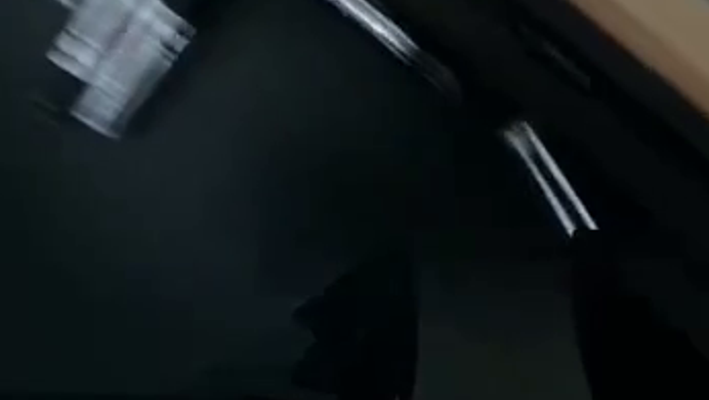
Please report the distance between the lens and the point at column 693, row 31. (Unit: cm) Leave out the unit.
13.0
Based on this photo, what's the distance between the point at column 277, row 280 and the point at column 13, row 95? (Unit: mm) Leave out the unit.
74
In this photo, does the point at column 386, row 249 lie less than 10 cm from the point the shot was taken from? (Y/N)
N
